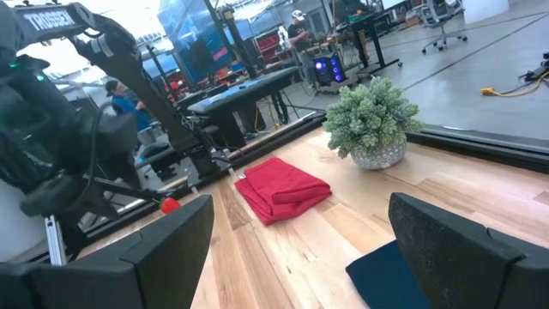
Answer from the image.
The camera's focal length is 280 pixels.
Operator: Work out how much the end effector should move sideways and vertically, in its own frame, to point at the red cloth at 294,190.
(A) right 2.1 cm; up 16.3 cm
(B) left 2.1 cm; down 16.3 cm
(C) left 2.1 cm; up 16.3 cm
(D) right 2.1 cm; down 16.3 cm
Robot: (D)
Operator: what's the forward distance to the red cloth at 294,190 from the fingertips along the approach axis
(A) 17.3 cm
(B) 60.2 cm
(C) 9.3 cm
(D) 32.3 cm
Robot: (D)
